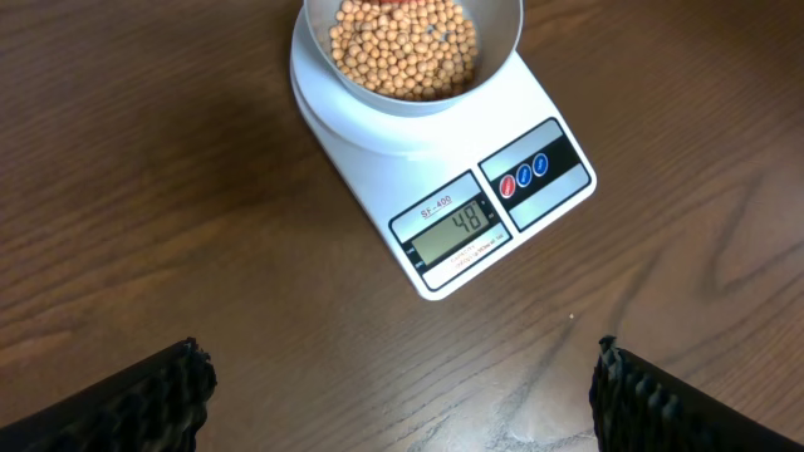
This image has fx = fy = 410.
Operator: Is the display @ (465,224) leftward or rightward of the gripper?
Robot: right
Operator: Tell me the sideways offset of the white scale @ (465,176) relative to the end effector.
Robot: 40 millimetres to the right
Operator: In the approach direction, what's the distance between the fingertips and the display @ (465,224)?
Robot: about 175 millimetres
